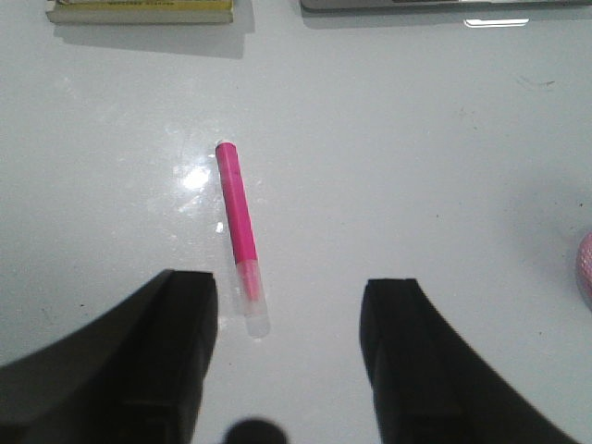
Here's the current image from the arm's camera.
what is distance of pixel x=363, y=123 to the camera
The camera is 37.1 cm from pixel x=363, y=123.
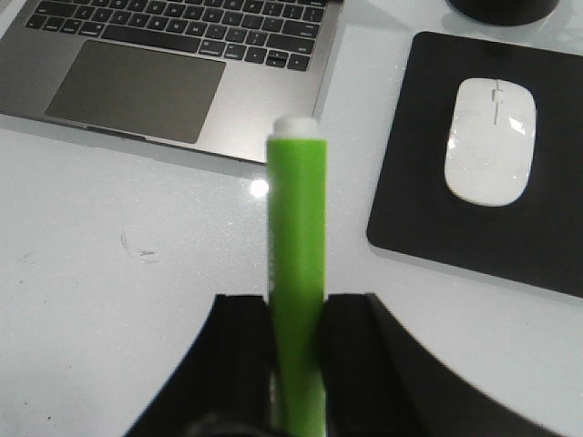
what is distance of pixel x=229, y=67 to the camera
The camera is 38.7 cm from pixel x=229, y=67.
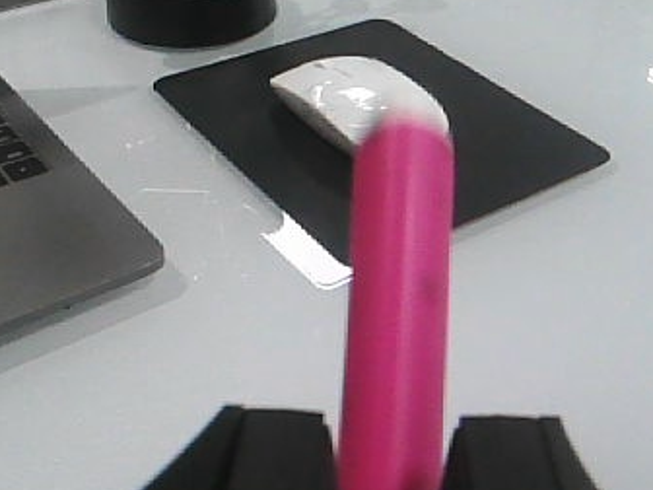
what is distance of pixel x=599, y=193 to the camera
The camera is 45.4 cm from pixel x=599, y=193.
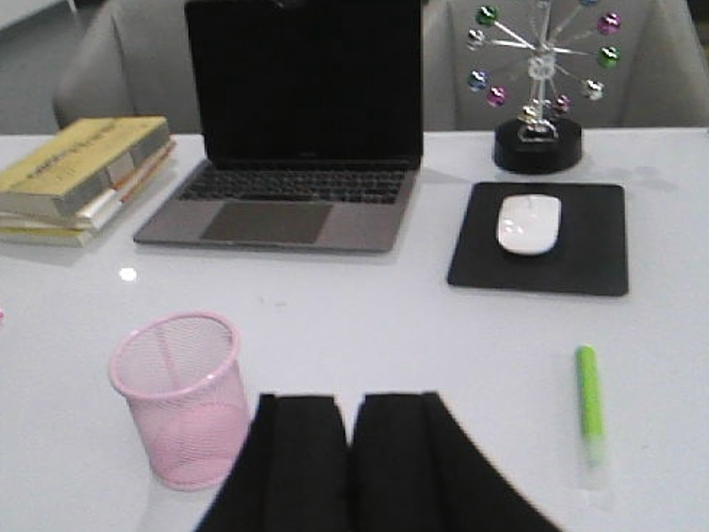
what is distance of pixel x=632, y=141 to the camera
The camera is 87.9 cm from pixel x=632, y=141.
